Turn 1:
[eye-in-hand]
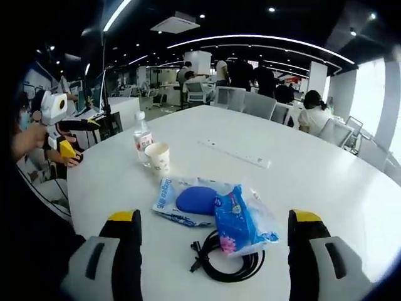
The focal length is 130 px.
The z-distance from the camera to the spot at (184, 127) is 731 millimeters.
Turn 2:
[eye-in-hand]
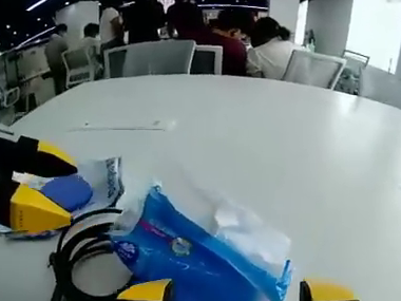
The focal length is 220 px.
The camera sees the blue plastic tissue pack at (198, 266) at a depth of 143 millimeters.
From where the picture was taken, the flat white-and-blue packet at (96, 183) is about 298 millimeters away.
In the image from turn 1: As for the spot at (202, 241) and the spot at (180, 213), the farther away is the spot at (180, 213).
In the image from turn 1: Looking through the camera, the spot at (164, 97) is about 4322 millimeters away.
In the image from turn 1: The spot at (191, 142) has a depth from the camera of 574 millimeters.
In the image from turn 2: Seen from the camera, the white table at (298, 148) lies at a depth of 396 millimeters.
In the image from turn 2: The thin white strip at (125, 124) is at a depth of 505 millimeters.
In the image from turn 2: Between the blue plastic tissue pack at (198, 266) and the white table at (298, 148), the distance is 328 millimeters.
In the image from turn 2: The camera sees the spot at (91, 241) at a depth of 217 millimeters.
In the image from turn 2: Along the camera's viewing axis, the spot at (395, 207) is 244 millimeters out.
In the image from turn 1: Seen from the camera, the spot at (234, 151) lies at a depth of 524 millimeters.
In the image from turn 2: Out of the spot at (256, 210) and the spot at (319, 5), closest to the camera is the spot at (256, 210).
